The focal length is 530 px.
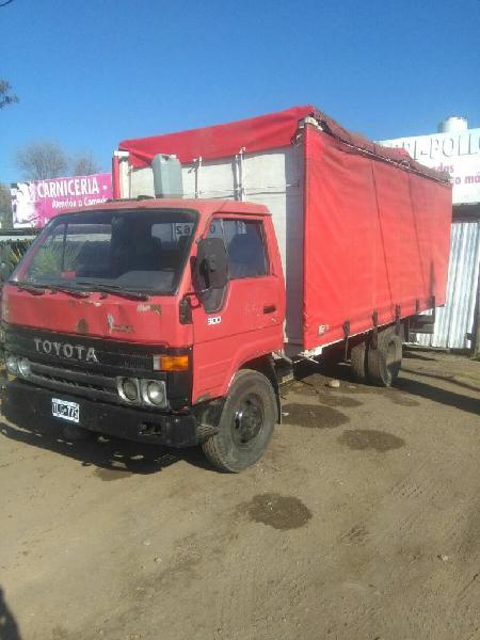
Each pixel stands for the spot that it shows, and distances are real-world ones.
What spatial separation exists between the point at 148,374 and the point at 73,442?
6.27 ft

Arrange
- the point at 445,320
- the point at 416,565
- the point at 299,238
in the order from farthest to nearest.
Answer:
1. the point at 445,320
2. the point at 299,238
3. the point at 416,565

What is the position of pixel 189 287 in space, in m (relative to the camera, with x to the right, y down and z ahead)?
(-0.35, -0.23, 3.71)

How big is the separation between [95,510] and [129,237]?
6.79 feet

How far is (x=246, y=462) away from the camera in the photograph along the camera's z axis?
4508 millimetres

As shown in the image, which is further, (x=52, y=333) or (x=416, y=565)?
(x=52, y=333)

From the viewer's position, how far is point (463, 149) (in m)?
12.2

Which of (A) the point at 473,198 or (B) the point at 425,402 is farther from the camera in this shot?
(A) the point at 473,198

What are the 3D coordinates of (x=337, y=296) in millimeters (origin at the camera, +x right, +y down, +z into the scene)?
(985, -242, 5383)

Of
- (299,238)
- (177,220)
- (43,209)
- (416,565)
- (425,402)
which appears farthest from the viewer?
(43,209)

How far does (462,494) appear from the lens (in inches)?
167

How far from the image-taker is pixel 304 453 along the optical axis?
197 inches

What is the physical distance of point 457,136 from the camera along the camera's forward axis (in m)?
12.2

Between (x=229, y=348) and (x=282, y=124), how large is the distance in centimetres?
218

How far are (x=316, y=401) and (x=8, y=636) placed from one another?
15.2 feet

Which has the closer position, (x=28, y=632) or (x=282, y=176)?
(x=28, y=632)

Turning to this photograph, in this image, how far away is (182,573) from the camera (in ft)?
10.4

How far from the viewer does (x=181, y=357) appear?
3.60 m

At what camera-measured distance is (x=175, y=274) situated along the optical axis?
3754 mm

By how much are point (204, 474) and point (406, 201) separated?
463cm

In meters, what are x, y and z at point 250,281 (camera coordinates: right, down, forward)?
(0.08, -0.31, 4.32)

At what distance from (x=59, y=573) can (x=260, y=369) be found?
2320 millimetres

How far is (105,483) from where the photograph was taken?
429 cm
